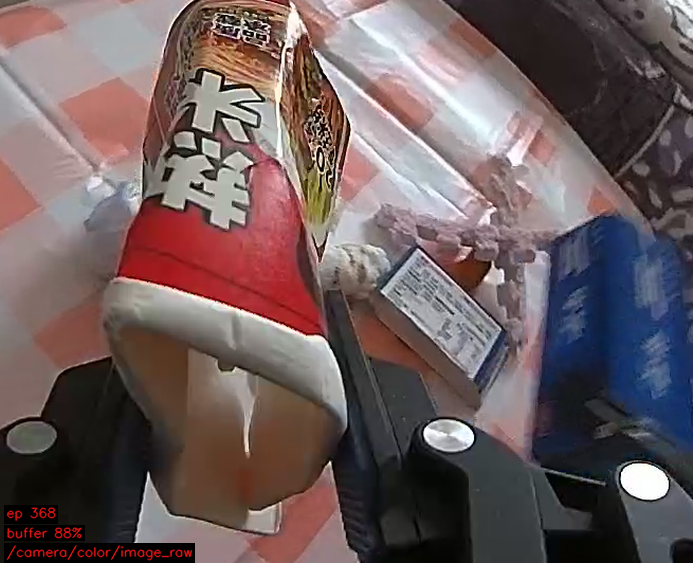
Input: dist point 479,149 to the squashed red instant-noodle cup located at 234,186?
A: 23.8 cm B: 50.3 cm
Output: B
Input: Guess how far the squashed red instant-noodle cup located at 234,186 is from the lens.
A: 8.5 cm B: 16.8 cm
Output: A
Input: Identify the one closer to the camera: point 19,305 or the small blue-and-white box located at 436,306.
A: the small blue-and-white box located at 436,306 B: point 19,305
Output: B
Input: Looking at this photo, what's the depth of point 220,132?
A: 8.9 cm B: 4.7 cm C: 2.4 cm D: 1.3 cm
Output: A
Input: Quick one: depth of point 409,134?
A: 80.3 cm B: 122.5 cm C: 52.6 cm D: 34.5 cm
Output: C
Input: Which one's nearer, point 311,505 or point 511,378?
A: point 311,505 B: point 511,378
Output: A
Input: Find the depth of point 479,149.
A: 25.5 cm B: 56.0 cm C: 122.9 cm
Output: B
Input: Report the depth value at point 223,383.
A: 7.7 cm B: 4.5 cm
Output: A
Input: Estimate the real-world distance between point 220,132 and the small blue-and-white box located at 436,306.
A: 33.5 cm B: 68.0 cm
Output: A
